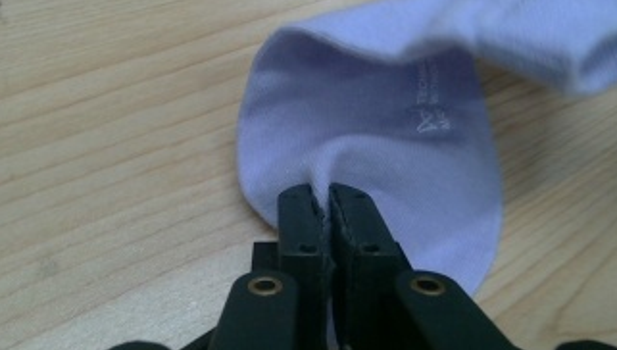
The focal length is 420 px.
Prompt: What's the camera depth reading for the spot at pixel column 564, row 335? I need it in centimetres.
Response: Depth: 11.3 cm.

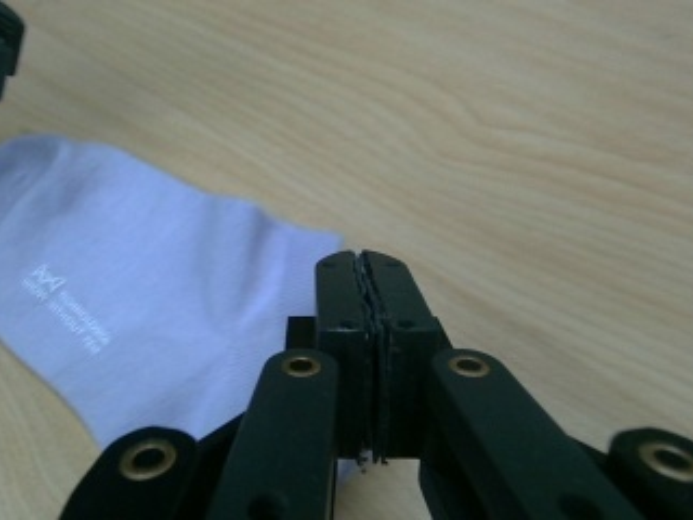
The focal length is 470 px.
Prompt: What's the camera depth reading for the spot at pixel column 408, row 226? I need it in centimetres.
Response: Depth: 16.9 cm.

